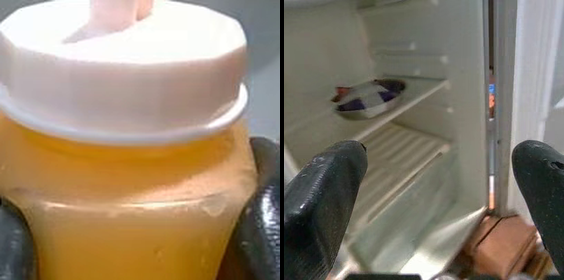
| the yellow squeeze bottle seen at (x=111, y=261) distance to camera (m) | 0.07 |
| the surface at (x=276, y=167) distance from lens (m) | 0.08 |
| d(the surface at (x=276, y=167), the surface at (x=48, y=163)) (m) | 0.03 |
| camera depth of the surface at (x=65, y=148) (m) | 0.07 |
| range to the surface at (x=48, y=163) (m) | 0.07 |
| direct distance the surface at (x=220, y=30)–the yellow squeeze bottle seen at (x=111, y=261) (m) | 0.03 |
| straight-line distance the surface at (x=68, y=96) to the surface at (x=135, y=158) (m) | 0.01 |
